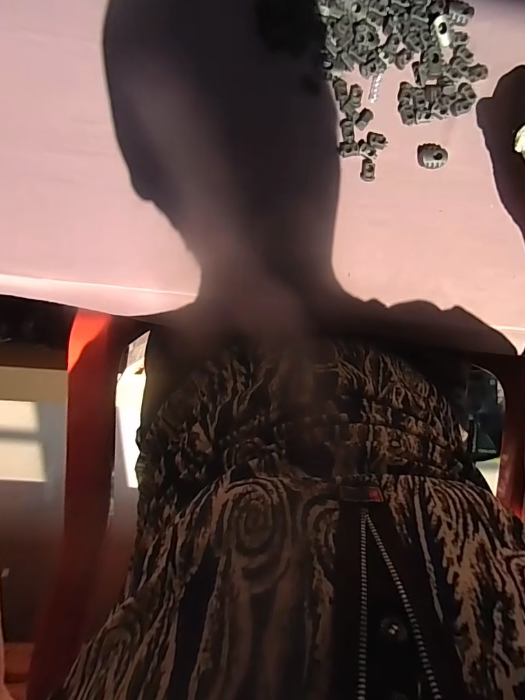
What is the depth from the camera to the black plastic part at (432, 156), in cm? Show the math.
Opposite edges: (416, 156), (448, 156)
True span parallel to the image plane ≈ 2.6 cm
Span in the image = 448 − 416 = 32 px
Focal length ≈ 400 px
Depth = focal length × true span ÷ span in the image = 400 × 2.6 ÷ 32 = 32.5 cm
